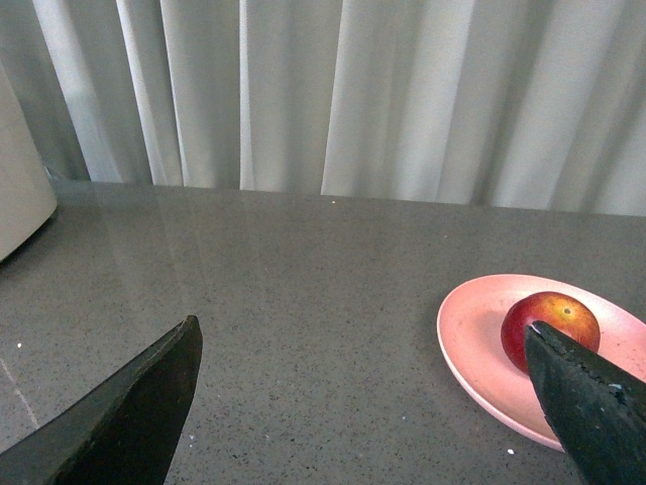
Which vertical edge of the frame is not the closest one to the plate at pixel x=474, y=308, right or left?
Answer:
left
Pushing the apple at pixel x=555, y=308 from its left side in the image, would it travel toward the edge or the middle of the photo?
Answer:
the edge
